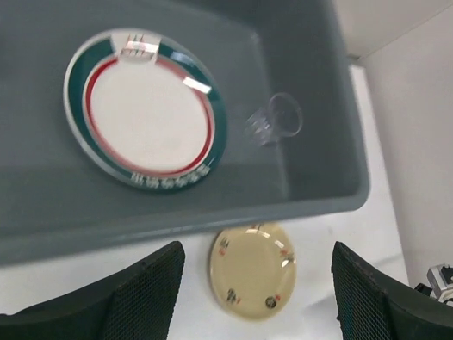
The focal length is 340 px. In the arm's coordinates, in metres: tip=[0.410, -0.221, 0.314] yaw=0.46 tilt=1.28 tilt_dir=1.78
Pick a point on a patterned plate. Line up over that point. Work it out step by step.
Patterned plate: pixel (144, 105)
Going straight down, the gripper lands at: (94, 286)
Gap right in the picture: about 0.016 m
Gap up in the picture: about 0.220 m
Picture right, in the arm's axes = (cos(yaw), sin(yaw)) = (cos(0.46), sin(0.46)) = (0.896, 0.444)
Picture up, in the arm's axes = (-sin(yaw), cos(yaw)) = (-0.444, 0.896)
Move = gap right * picture right + gap up * picture up = 0.016 * (0.896, 0.444) + 0.220 * (-0.444, 0.896) = (-0.083, 0.204) m
Target = tip + move = (0.410, -0.221) + (-0.083, 0.204) = (0.327, -0.017) m
Distance to move = sqrt((-0.083)^2 + 0.204^2) = 0.220 m
Lined up before the move (within 0.02 m)? 0.220 >= 0.02, so no
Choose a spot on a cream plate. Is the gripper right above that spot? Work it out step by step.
Cream plate: pixel (253, 260)
Going straight down, the gripper lands at: (94, 286)
Gap right in the picture: about 0.210 m
Gap up in the picture: about 0.051 m
Picture right, in the arm's axes = (cos(yaw), sin(yaw)) = (cos(0.46), sin(0.46)) = (0.896, 0.444)
Picture up, in the arm's axes = (-sin(yaw), cos(yaw)) = (-0.444, 0.896)
Move = gap right * picture right + gap up * picture up = 0.210 * (0.896, 0.444) + 0.051 * (-0.444, 0.896) = (0.166, 0.139) m
Target = tip + move = (0.410, -0.221) + (0.166, 0.139) = (0.576, -0.082) m
Distance to move = sqrt(0.166^2 + 0.139^2) = 0.217 m
Lined up (within 0.02 m)? 0.217 >= 0.02, so no
